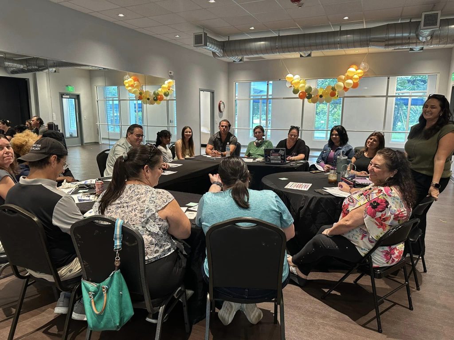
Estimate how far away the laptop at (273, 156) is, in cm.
477.3
